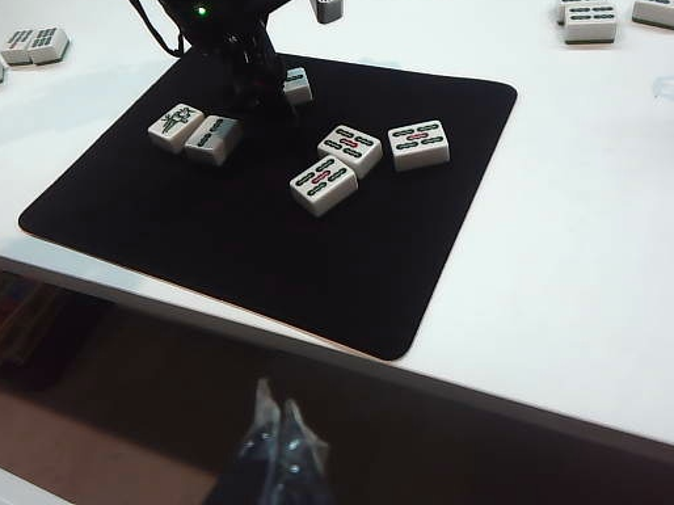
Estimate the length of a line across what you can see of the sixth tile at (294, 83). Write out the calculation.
Real size: about 3.4 cm
Endpoints: (291, 70), (301, 104)
Size in pixels = sqrt((301 - 291)^2 + (104 - 70)^2) = 35 px
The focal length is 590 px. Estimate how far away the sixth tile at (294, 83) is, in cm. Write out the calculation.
Depth = focal length * real size / size in pixels = 590 * 3.4 / 35 = 57.3 cm
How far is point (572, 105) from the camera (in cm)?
51.0
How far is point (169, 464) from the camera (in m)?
1.173
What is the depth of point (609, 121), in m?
0.489
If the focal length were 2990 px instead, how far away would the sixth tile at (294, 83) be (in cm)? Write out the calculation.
Depth = focal length * real size / size in pixels = 2990 * 3.4 / 35 = 290.5 cm
